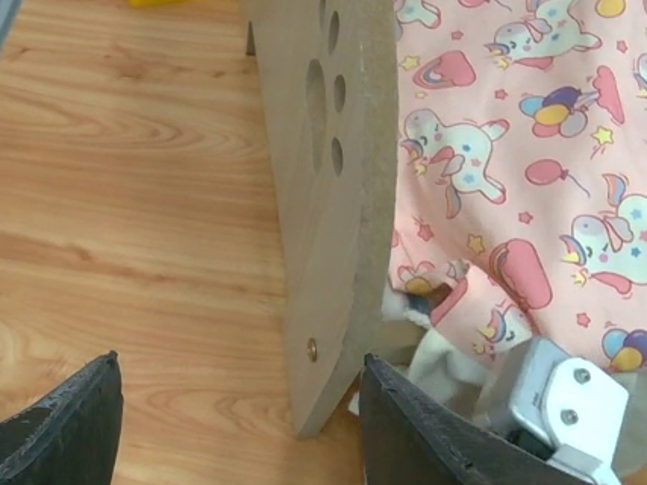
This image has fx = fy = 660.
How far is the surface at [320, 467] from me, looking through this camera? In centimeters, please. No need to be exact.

39 cm

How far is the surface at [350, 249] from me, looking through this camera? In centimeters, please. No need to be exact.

25 cm

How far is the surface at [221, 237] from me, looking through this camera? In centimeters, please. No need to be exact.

46 cm

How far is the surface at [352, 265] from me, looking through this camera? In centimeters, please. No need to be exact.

25 cm

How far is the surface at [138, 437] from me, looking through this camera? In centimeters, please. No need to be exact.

38 cm

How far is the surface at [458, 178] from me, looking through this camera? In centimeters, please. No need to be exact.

34 cm

